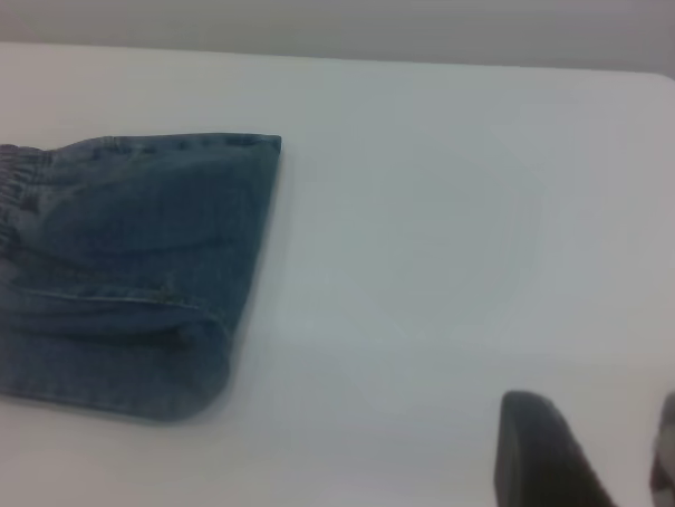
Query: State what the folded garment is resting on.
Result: A flat tabletop.
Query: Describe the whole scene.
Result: A folded blue denim garment with a gathered band lies at the left side of a white table, partly cut off by the edge of the photo. The rest of the table is mostly empty. Dark gripper fingers show at the bottom right.
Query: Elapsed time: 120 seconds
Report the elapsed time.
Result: The elapsed time is 120 seconds.
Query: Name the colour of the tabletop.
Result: The tabletop is white.
Query: Depth of the pants @ (131,273) from the viewer? A rough figure will do.
Result: 53 cm
Query: which one closer to camera, pixel (654,285) or pixel (106,25)?
Result: pixel (654,285)
Query: Not the pixel distance, the real one: how far is the pants @ (131,273) from pixel (106,25)? A rough figure will do.
Result: 43 cm
